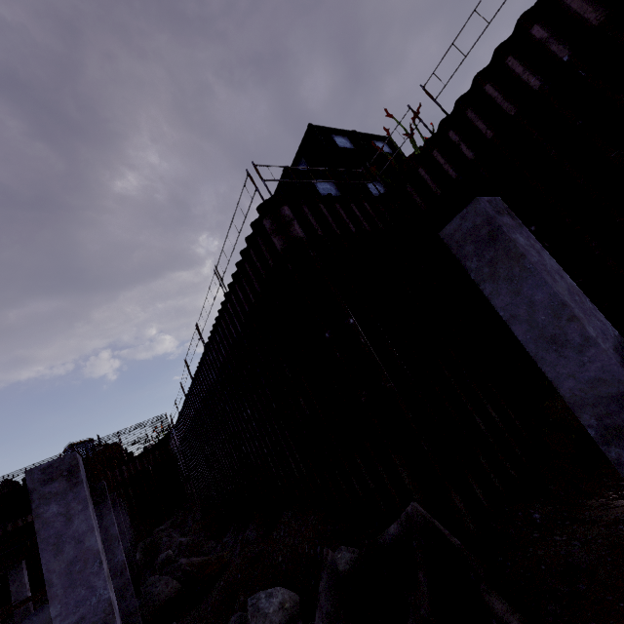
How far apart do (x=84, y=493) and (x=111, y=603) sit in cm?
146

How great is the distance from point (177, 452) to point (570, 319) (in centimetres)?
2789

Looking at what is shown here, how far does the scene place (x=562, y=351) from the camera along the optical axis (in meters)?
3.27

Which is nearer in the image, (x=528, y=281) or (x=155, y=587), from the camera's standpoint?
(x=528, y=281)

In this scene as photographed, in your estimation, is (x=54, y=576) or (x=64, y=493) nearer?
(x=54, y=576)

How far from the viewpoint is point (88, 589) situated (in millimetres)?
4176

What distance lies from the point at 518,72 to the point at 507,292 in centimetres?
521

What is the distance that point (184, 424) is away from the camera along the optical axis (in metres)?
19.8

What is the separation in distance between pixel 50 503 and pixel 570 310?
23.0ft

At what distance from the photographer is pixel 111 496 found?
1230cm

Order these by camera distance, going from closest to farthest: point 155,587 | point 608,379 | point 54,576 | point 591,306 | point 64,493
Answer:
point 608,379
point 591,306
point 54,576
point 64,493
point 155,587

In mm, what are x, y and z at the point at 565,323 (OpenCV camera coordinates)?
(2588, 115, 3191)

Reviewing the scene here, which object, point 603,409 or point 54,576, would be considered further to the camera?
point 54,576

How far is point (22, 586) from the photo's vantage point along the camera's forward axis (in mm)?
16578

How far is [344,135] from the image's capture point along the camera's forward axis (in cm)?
1290

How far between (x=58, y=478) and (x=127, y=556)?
10.2m

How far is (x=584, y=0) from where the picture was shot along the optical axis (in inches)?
200

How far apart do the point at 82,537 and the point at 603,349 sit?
680cm

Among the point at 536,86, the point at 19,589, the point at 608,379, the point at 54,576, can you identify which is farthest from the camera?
the point at 19,589

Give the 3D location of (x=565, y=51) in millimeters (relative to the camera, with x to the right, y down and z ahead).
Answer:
(4349, -4483, 5363)

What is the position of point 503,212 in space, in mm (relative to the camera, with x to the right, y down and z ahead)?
(2286, -1192, 3723)

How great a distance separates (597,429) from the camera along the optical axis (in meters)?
3.18

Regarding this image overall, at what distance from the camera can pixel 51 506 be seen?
4.42m
